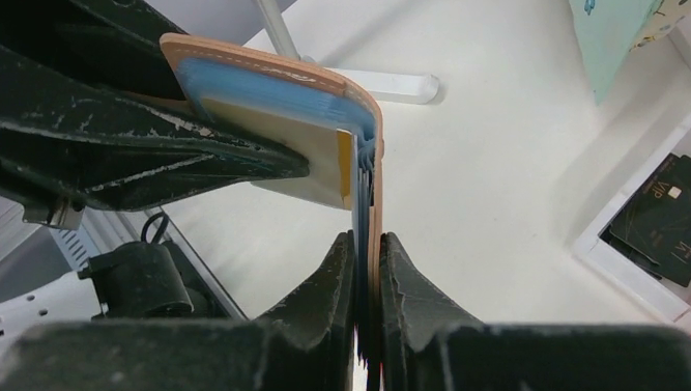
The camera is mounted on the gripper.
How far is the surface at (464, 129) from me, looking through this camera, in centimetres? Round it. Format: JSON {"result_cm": 53}
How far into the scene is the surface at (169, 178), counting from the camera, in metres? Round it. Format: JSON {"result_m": 0.17}
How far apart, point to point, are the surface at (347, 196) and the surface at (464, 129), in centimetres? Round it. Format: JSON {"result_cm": 38}
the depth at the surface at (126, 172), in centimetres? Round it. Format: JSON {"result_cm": 17}
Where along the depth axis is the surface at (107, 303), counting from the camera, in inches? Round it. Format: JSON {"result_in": 15}
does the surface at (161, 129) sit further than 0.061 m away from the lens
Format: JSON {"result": true}
